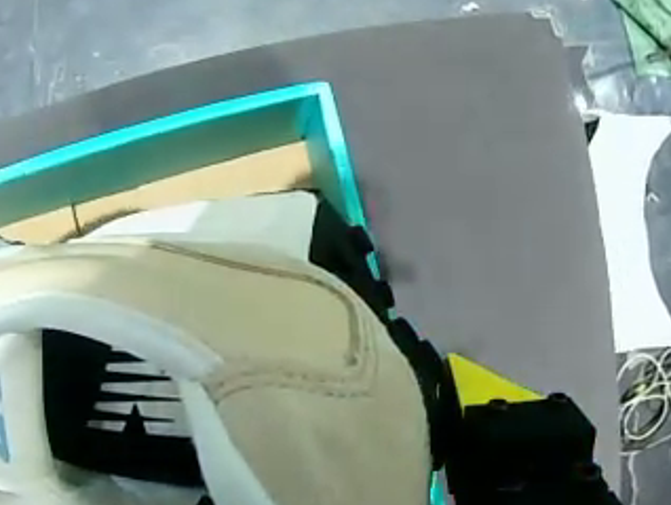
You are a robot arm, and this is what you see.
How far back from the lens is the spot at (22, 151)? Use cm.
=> 32.0 cm from the camera.
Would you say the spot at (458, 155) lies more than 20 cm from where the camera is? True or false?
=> True.
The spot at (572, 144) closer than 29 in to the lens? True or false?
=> True.
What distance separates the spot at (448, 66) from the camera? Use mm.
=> Roughly 371 mm from the viewpoint.
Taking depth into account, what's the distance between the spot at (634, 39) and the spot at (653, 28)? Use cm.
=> Somewhere around 12.2 cm.
